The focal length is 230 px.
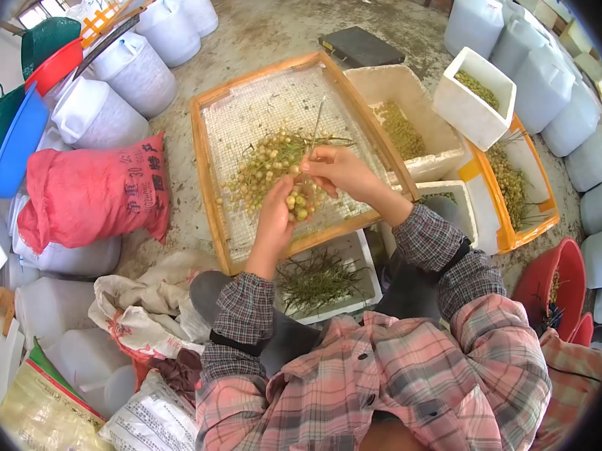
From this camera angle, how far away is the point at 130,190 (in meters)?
0.725

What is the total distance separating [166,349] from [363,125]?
79.9 centimetres

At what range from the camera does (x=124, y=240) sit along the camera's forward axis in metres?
1.015

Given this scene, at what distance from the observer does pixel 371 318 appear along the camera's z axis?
0.436m

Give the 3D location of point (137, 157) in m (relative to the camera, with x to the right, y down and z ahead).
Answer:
(-0.690, -0.291, 0.771)

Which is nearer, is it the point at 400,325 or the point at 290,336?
the point at 400,325

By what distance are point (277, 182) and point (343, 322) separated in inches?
12.53

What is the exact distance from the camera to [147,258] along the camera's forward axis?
97.2 centimetres

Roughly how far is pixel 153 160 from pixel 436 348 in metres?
1.109

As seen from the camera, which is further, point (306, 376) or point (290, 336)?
point (290, 336)

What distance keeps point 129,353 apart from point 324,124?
826mm

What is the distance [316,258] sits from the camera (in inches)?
33.46

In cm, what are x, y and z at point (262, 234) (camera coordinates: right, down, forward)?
(-6.1, 1.4, 36.4)

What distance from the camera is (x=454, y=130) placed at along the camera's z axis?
0.650m

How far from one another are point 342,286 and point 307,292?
12.8 cm

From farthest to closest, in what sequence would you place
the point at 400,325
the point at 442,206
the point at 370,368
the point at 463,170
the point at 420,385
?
the point at 463,170 > the point at 442,206 > the point at 400,325 > the point at 370,368 > the point at 420,385

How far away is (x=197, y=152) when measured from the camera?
0.546 meters

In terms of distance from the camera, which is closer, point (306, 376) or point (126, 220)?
point (306, 376)

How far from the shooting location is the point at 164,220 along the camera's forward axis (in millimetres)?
925

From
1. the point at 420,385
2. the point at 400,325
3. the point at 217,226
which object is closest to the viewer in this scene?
the point at 420,385

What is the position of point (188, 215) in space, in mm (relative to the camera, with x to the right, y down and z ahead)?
(-522, -47, 989)

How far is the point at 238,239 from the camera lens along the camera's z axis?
1.852 ft

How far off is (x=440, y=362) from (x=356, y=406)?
9.7 cm
